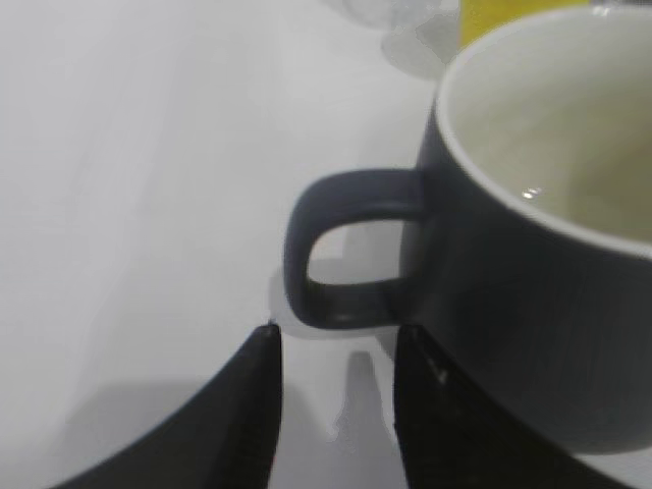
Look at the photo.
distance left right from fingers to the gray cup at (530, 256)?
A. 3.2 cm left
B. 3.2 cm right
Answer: B
